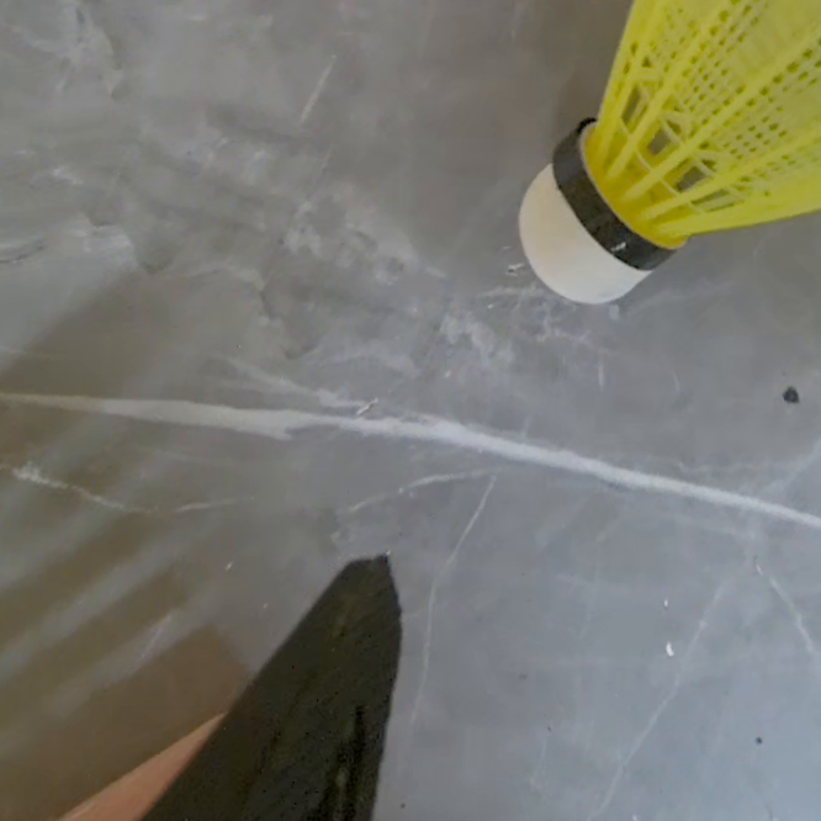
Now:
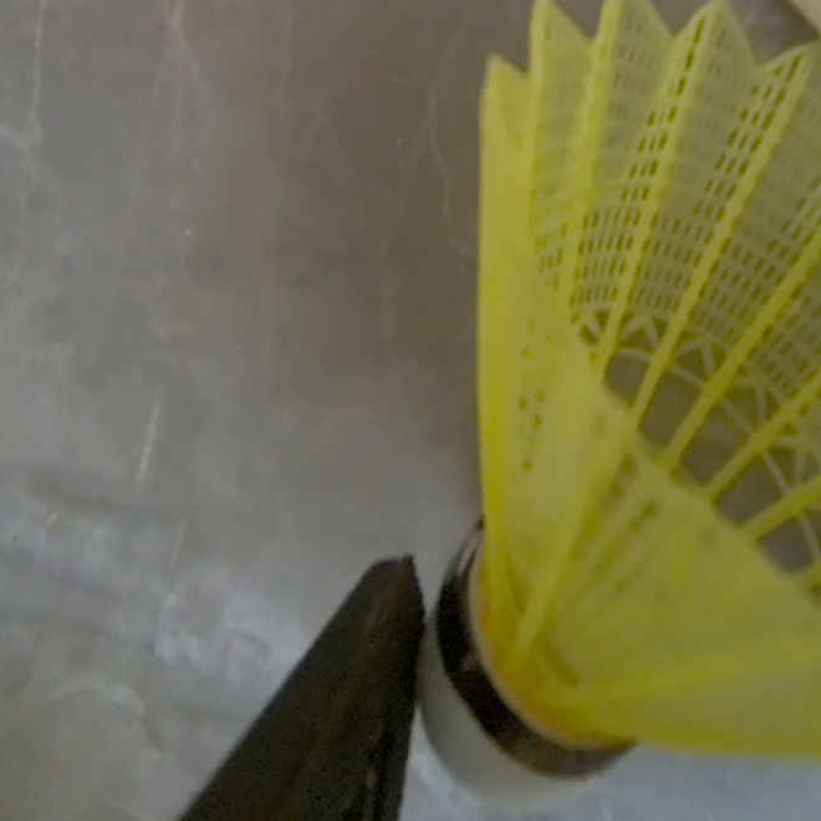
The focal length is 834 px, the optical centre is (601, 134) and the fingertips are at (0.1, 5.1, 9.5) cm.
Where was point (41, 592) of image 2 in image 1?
[199, 195]
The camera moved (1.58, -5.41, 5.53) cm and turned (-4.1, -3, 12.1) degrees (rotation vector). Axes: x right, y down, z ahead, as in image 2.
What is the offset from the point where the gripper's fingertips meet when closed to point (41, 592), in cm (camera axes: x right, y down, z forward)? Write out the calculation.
Match in image 1: (199, 195)
Lens distortion: small
Without the rotation = (199, 195) rotated by (4.1, 3, -12.1) degrees = (268, 211)
Parallax in y = 211 - 592 = -381 px
Pixels from centre = 211 - 134 = 77 px
Depth = (focal length * move down - pixels from centre * move ahead) / parallax = (834 * (-5.41) - 77 * 5.53) / (-381) = (-4511.94 - 425.81) / (-381) = -4937.75 / (-381) = 13.0 cm
Right of the camera ~ -8.8 cm
Down from the camera ~ 6.7 cm
Offset = (right, down, depth) - fingertips = (-8.8, 6.7, 13.0) - (0.1, 5.1, 9.5) = (-8.9, 1.6, 3.5) cm
Between the fingers? no
